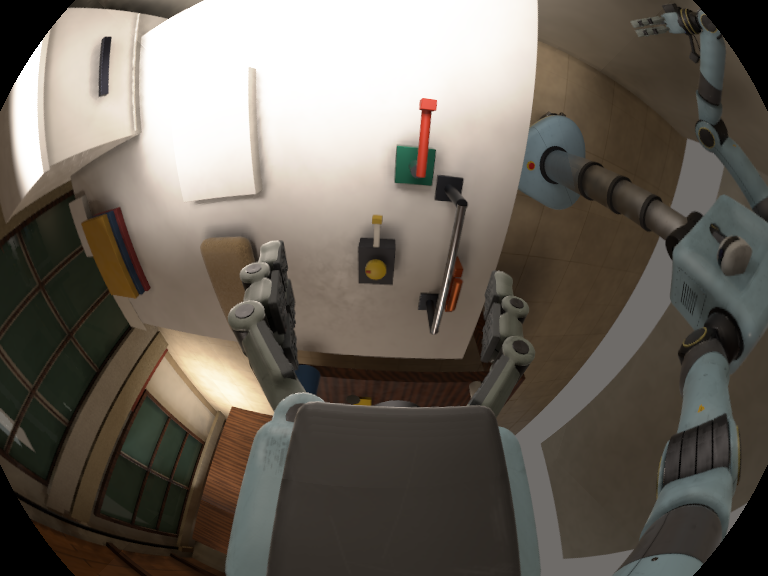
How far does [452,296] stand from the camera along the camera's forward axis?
70.6cm

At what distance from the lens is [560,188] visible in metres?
1.010

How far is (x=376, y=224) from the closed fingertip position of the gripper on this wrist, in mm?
465

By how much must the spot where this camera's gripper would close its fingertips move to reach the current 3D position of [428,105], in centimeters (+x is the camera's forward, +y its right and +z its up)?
(19.1, 6.9, 29.1)

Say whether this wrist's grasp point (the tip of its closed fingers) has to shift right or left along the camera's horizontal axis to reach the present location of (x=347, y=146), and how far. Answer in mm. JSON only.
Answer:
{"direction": "left", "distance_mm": 94}

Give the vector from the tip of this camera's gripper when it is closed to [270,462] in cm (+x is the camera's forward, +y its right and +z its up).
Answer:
(-10.4, -2.7, -4.3)

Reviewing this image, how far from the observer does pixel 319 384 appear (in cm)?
111.2

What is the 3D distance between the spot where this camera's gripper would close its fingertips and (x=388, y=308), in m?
0.727

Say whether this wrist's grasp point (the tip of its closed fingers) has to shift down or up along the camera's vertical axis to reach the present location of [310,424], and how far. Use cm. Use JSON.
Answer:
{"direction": "down", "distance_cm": 2.5}

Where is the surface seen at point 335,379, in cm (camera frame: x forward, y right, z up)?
(107.7, -21.7, -41.0)

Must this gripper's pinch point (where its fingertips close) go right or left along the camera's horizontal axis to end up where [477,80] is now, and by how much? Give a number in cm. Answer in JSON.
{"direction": "right", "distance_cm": 22.2}

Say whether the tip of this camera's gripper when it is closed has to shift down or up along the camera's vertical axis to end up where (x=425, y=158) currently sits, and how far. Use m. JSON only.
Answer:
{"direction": "up", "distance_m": 0.225}

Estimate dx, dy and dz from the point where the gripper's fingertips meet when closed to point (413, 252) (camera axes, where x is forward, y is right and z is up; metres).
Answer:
(0.592, 0.083, 0.098)

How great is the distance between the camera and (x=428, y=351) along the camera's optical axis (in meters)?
1.001

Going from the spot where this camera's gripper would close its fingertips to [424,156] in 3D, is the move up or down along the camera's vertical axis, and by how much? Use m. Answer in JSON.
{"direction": "up", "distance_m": 0.228}

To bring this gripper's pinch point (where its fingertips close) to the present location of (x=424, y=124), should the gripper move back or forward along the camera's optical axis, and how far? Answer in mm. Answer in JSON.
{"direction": "forward", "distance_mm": 227}

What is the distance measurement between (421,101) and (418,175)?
0.138m

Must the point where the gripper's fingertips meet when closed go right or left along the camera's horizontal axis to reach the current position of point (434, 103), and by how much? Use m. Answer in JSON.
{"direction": "right", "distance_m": 0.079}
